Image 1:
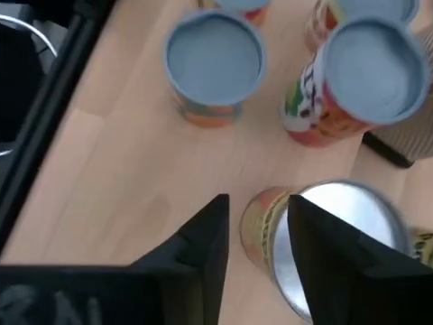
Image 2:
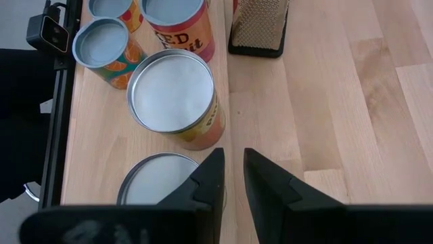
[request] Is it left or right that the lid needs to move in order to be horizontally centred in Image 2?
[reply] right
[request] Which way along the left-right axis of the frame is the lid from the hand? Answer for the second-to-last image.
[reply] right
